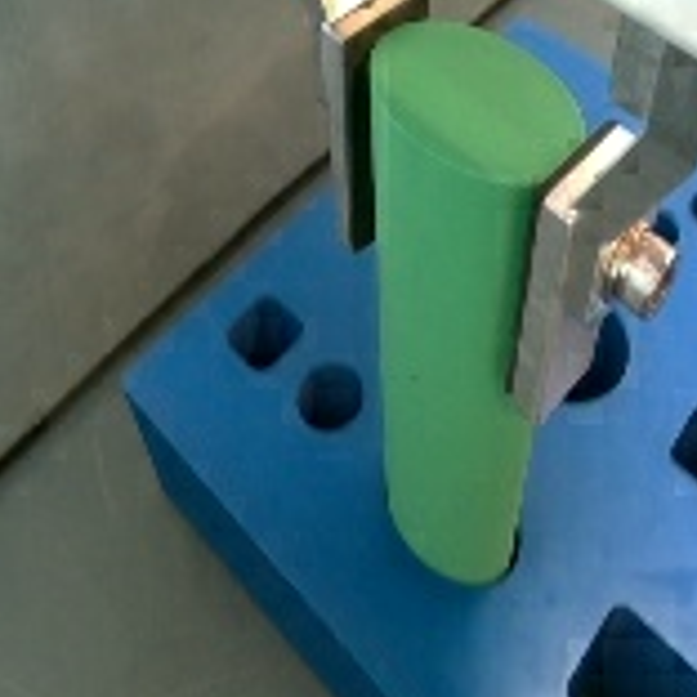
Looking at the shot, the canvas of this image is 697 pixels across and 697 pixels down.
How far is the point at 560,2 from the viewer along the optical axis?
1.469 feet

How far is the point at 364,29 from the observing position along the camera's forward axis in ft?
0.448

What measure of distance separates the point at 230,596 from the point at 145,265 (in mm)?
132

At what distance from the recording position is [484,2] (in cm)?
44.8

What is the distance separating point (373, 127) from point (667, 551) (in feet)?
0.436

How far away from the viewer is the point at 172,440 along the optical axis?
0.771 ft

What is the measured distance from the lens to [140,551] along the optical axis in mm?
273

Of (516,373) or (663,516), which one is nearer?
(516,373)

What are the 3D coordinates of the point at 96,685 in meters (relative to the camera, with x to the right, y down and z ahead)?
(-0.088, 0.089, 0.246)

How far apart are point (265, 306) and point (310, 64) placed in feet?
0.492

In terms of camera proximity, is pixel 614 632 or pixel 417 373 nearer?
pixel 417 373

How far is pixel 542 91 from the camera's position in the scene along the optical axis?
0.129 meters

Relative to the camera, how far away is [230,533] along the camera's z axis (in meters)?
0.231

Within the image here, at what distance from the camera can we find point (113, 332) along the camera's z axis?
1.070 feet

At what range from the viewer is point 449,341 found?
14.1 cm

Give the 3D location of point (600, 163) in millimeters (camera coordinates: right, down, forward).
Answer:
(41, -23, 113)

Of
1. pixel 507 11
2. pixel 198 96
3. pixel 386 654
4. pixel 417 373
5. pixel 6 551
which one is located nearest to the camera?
pixel 417 373

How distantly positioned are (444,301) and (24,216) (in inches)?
9.17

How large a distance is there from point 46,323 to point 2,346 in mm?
18

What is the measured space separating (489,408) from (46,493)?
0.687 feet

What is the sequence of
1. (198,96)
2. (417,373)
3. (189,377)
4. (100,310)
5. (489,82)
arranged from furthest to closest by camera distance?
(198,96) → (100,310) → (189,377) → (417,373) → (489,82)

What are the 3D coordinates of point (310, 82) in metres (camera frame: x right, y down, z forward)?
(-0.019, -0.103, 0.378)

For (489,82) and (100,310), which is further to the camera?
(100,310)
